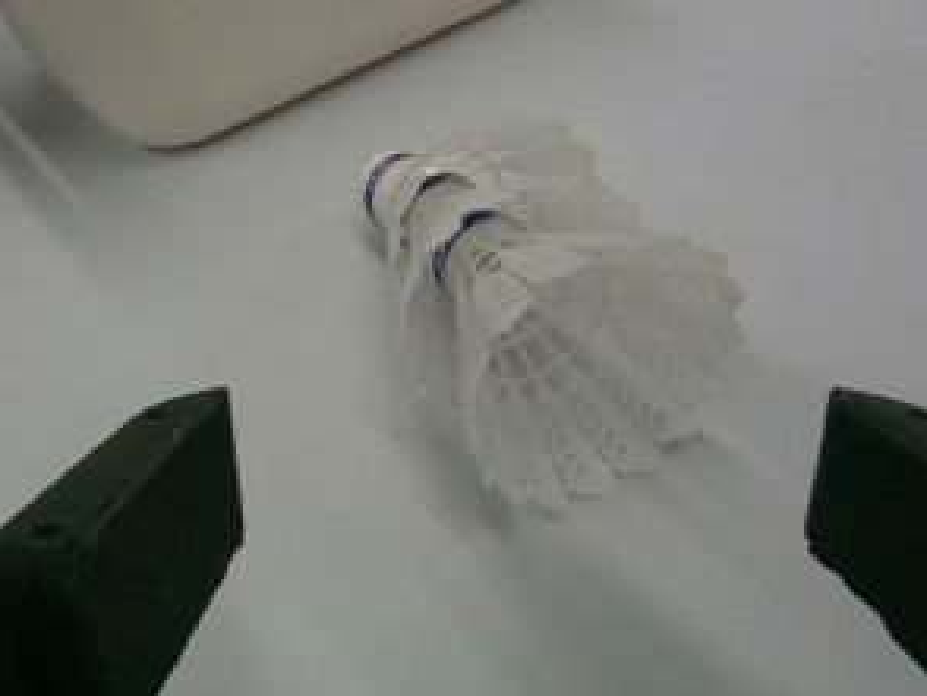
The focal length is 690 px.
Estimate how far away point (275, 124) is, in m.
0.29
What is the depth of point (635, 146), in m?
0.25
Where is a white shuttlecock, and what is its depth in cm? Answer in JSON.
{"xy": [569, 325], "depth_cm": 17.4}
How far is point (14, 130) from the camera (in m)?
0.31
